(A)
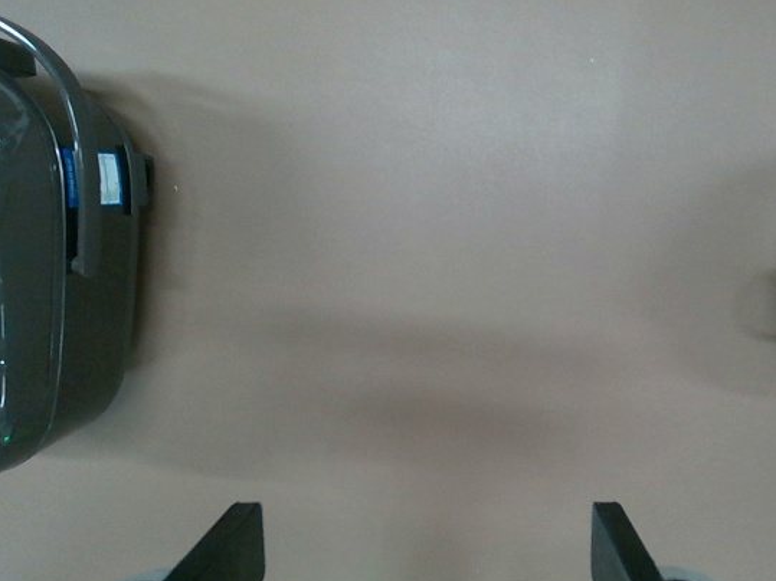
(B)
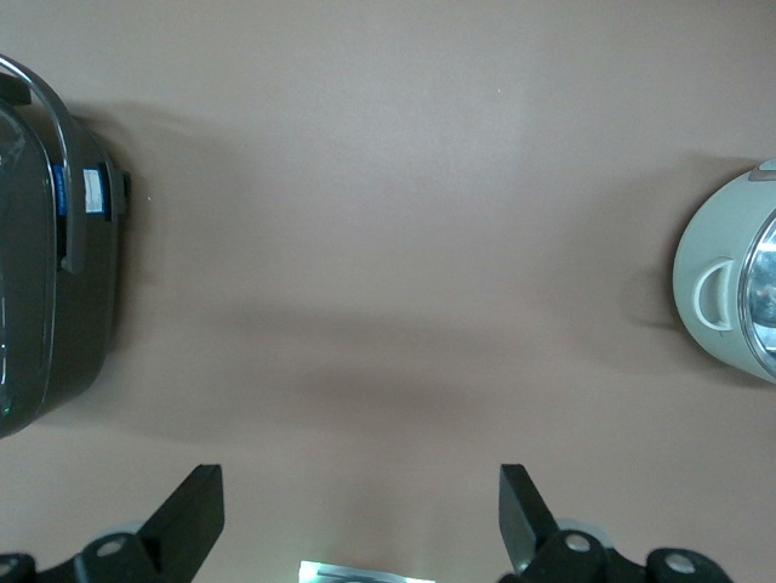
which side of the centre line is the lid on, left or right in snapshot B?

left

